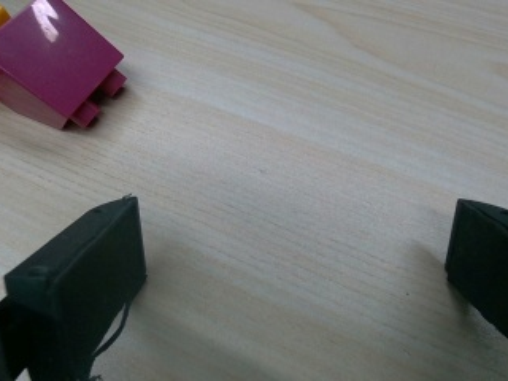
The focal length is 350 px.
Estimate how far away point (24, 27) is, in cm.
10.5
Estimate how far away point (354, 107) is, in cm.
13.0
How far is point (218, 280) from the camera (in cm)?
10.0
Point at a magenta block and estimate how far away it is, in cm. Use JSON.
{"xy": [46, 59], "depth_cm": 10.8}
